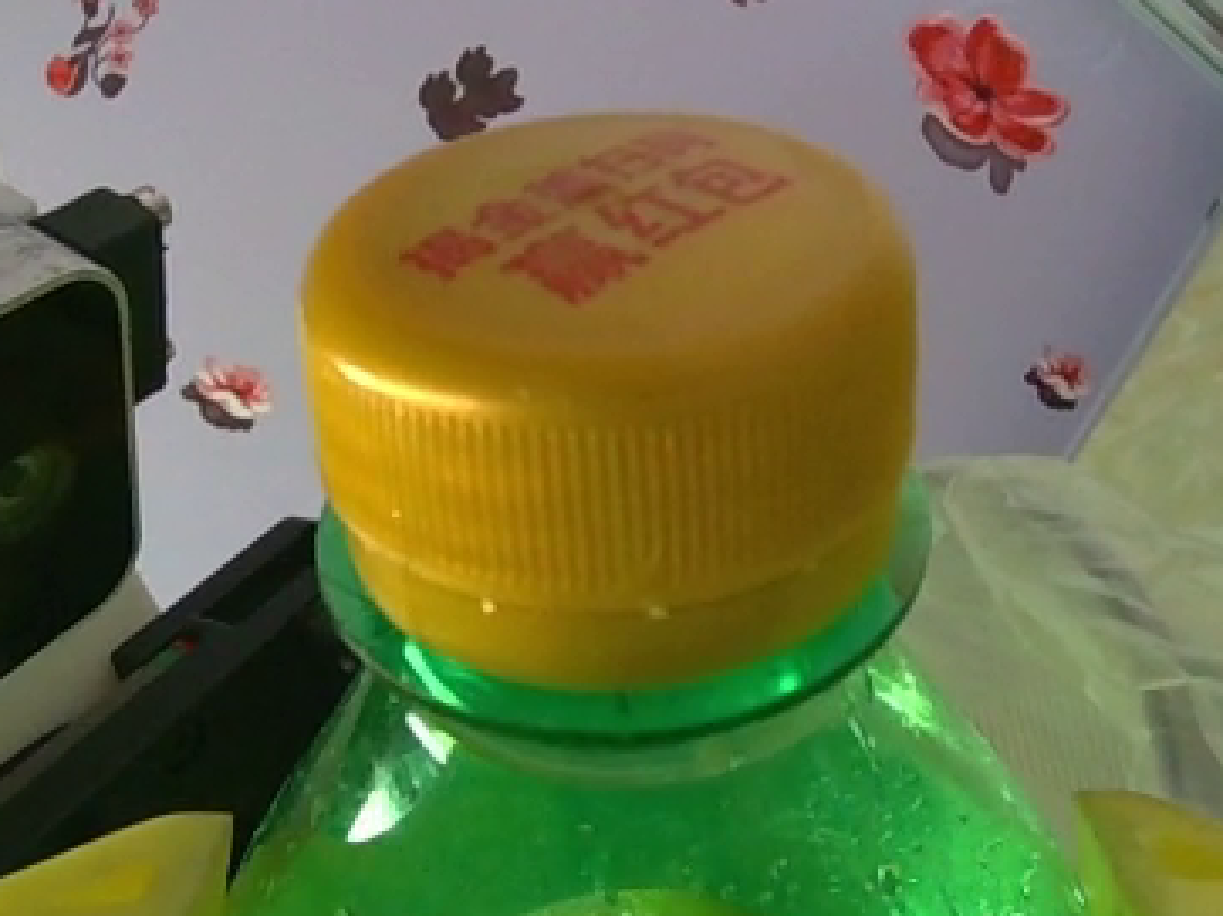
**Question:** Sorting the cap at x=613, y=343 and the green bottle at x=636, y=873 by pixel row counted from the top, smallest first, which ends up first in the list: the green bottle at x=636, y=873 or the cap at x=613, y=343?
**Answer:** the cap

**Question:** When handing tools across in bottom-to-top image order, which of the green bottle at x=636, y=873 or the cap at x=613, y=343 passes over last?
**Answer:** the cap

